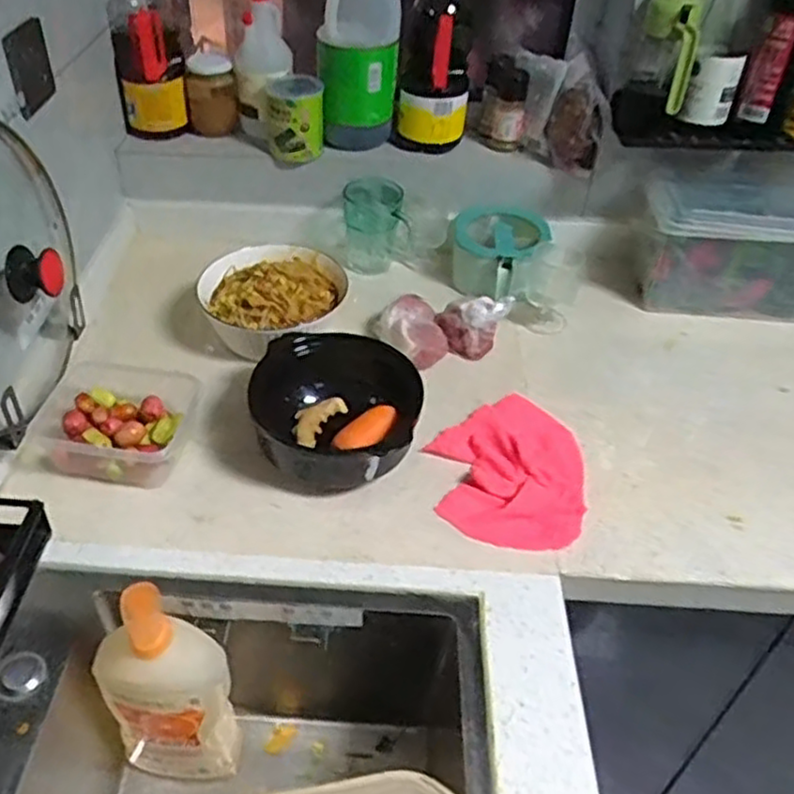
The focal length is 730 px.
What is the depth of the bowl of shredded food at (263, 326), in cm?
100.0
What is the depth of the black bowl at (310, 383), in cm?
83.0
